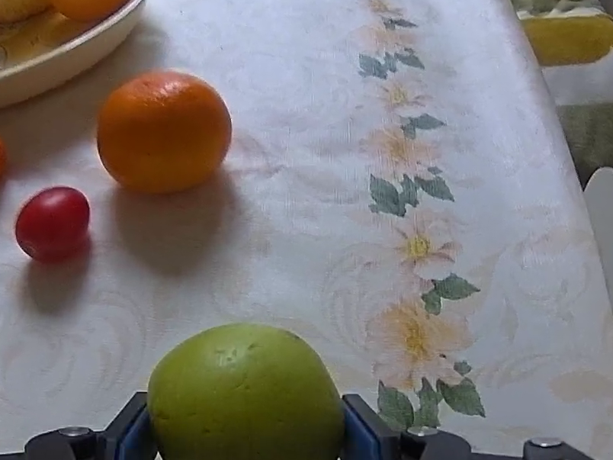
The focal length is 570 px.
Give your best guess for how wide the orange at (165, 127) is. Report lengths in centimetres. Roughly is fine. Close to 6 centimetres.
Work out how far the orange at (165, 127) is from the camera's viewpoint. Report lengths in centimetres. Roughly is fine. About 22 centimetres from the camera.
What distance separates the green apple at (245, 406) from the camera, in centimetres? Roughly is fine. Its depth is about 11 centimetres.
